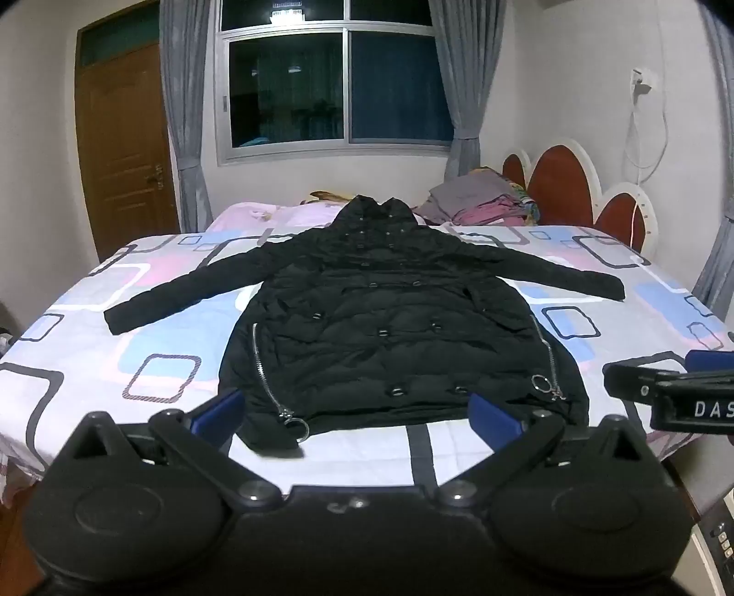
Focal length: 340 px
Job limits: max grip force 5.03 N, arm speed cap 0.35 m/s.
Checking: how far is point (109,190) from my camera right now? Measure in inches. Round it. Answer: 73in.
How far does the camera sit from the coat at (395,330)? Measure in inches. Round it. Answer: 19in.
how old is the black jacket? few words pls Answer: Can't tell from a photo.
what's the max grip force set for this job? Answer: The max grip force is set to 5.03 N.
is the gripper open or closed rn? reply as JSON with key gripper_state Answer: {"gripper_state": "open"}
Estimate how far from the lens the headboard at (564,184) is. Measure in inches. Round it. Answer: 59in.
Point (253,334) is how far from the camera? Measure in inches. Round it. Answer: 19in.
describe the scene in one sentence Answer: A black puffer jacket with silver side zips is spread out on a bed with a patterned sheet, in a room with a window, grey curtains and a brown door, with a dark gripper in the foreground.
